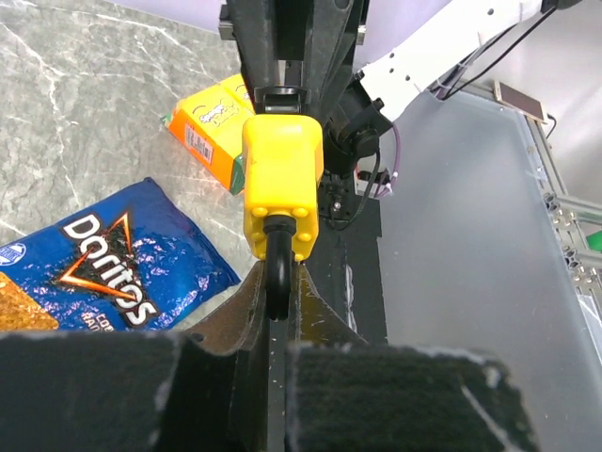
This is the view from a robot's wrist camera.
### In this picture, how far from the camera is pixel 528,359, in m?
~0.532 meters.

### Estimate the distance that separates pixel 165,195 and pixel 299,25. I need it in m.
~0.316 meters.

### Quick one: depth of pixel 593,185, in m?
~1.219 meters.

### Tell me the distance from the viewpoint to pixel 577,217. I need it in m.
~0.724 meters.

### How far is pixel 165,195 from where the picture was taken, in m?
~0.448 meters.

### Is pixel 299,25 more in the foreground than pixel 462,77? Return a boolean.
True

